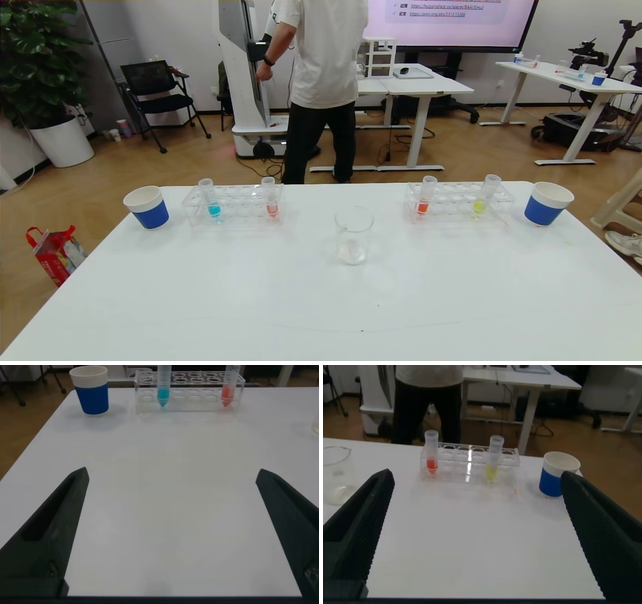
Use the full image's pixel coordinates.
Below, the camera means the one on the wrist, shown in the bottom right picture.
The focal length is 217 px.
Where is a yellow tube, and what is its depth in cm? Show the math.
Pixel: (492, 461)
Edge pixels: (491, 482), (497, 435)
Apparent span = sqrt((497 - 491)^2 + (482 - 435)^2) = 47 px
Real span: about 12.0 cm
Distance = focal length * real span / apparent span = 217 * 12.0 / 47 = 55.4 cm
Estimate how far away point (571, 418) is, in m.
3.076
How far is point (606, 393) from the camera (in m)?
3.128
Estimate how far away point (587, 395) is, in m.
3.168
